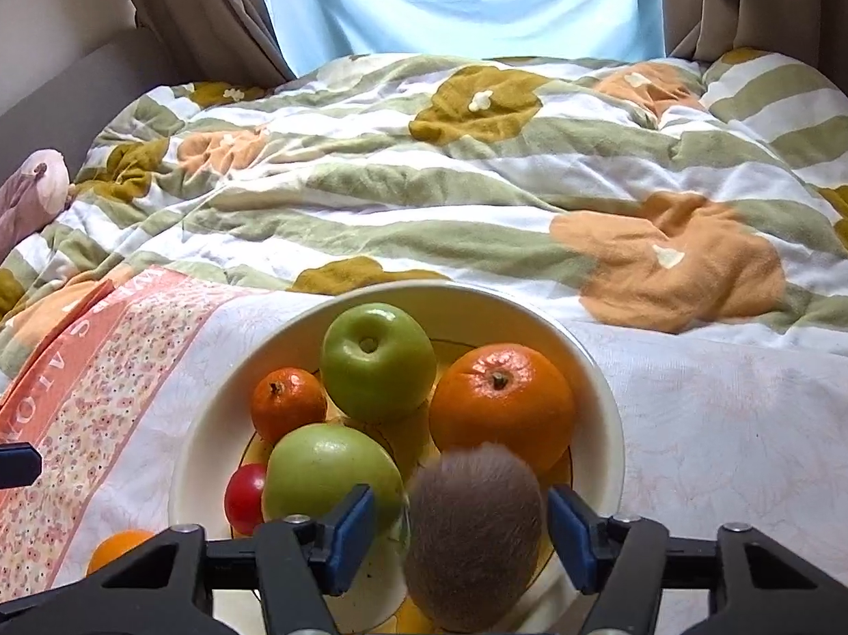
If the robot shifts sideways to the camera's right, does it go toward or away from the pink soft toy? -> away from
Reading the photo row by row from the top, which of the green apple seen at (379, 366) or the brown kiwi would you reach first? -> the green apple
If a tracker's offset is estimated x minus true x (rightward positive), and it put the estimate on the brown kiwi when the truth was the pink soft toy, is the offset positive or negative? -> positive
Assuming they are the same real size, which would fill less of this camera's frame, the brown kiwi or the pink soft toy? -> the pink soft toy
